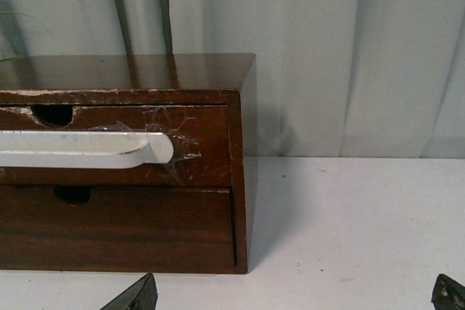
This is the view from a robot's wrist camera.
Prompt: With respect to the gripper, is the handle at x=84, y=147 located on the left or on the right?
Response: In the photo, the handle at x=84, y=147 is found to the left of the gripper.

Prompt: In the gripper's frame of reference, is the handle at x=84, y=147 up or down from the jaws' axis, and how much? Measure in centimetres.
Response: The up/down offset of the handle at x=84, y=147 from the tool axis, in the gripper's own frame, is 3.6 centimetres down.

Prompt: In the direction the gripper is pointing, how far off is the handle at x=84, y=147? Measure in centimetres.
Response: The gripper's remaining advance to be level with the handle at x=84, y=147 is 21.2 centimetres.

